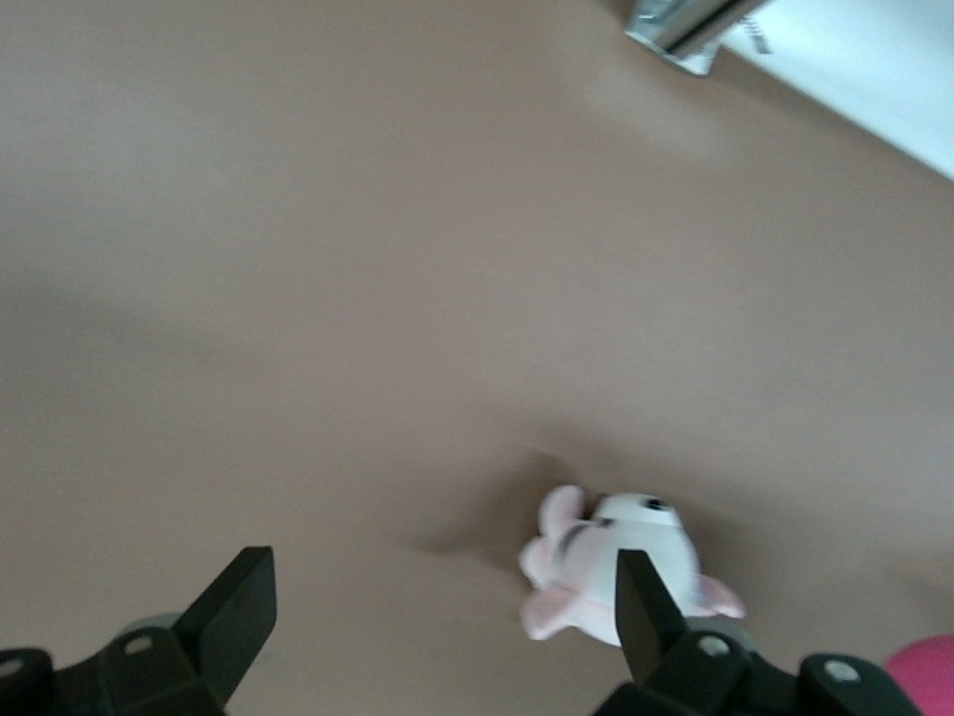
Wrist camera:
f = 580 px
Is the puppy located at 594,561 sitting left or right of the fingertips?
Right.
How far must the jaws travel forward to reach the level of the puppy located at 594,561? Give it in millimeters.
Around 243 mm.
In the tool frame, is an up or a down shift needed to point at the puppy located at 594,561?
Down.
